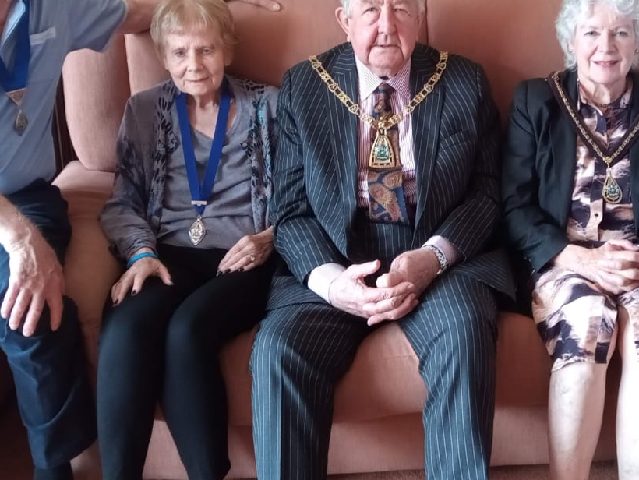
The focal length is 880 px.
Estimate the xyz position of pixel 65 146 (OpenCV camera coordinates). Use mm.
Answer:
(-675, -256, 2460)

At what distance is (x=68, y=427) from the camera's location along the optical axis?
6.00 ft

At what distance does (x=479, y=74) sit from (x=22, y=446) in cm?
139

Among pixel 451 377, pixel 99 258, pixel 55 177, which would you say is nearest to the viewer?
pixel 451 377

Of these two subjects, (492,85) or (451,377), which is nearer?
(451,377)

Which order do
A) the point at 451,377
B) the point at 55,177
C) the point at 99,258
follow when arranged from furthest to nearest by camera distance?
the point at 55,177 > the point at 99,258 > the point at 451,377

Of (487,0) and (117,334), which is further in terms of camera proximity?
(487,0)

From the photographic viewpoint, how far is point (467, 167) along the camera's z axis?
189 centimetres

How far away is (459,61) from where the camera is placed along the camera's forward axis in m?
1.97

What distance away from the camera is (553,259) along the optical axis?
180 centimetres

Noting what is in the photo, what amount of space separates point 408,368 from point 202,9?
2.97 feet

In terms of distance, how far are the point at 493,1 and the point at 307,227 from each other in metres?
0.75

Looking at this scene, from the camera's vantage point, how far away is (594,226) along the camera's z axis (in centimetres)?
184

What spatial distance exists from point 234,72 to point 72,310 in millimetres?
708

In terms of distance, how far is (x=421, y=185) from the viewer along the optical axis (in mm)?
1864

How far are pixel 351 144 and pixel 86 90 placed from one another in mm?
730

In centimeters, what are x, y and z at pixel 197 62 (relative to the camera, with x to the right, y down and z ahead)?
(-26, -39, 196)

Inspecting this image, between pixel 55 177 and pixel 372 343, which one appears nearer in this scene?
pixel 372 343

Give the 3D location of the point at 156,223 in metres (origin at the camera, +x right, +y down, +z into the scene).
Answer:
(-0.36, -0.04, 2.04)

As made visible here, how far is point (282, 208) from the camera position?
195 cm

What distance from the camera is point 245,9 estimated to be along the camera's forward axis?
2.16 m

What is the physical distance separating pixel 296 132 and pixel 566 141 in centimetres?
59

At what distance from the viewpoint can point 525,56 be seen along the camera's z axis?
6.91 ft
